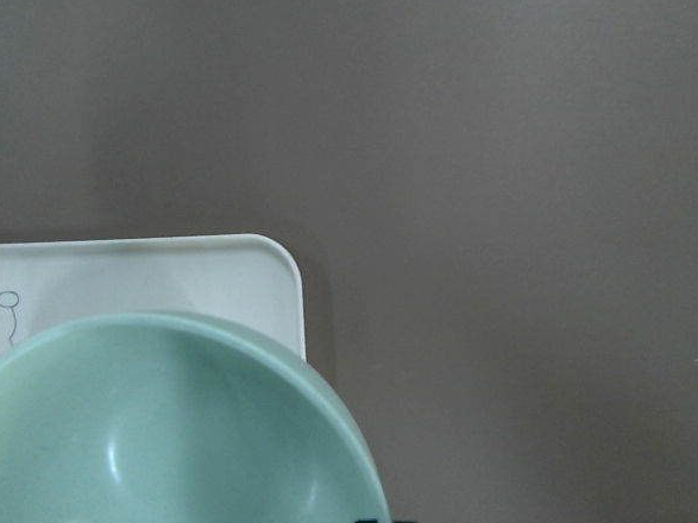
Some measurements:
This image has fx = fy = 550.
Less than 0.7 metres from the camera: is that where point column 127, row 196 is? Yes
Please give distance of point column 127, row 196 from point column 403, row 270. Looks like 0.198 metres.
In this picture, how far from the camera is point column 236, row 81? Roughly 0.360 metres.
Give me the direct distance from point column 236, row 81 to point column 10, row 100. About 0.173 metres.
Need depth of point column 528, row 64 from the camera. It's 0.329 metres away.
What distance is point column 403, row 270 from the camera at? Approximately 0.352 metres.
Point column 496, row 254 is how far from the camera? 0.341 metres.
